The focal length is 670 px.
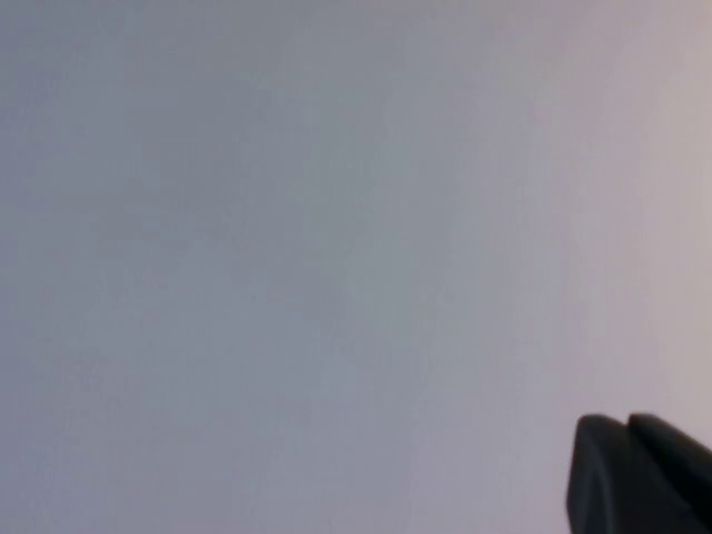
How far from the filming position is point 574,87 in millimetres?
647

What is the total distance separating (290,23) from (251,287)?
0.804ft

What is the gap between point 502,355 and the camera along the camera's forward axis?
620 mm

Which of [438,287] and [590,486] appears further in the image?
[438,287]

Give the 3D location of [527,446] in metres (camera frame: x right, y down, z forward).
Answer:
(0.158, 0.150, 0.616)

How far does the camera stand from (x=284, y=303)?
1.983 ft

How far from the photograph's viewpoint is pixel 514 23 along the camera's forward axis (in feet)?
2.106

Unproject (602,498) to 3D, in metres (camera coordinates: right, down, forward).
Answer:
(0.036, 0.032, 0.100)

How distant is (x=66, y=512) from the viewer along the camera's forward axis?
568 millimetres

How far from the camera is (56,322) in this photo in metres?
0.582

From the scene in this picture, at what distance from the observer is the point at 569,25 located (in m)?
0.647

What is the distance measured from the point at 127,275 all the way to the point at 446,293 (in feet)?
0.937

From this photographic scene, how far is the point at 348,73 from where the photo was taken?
2.066 feet

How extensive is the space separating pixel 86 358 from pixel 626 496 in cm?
56.1

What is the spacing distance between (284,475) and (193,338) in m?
0.144

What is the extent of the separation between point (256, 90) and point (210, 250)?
0.501 feet

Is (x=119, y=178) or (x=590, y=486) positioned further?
(x=119, y=178)

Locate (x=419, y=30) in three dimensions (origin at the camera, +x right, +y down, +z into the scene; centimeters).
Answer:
(6.2, -23.6, 63.8)

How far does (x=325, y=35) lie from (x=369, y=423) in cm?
35.9

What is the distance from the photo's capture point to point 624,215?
650mm
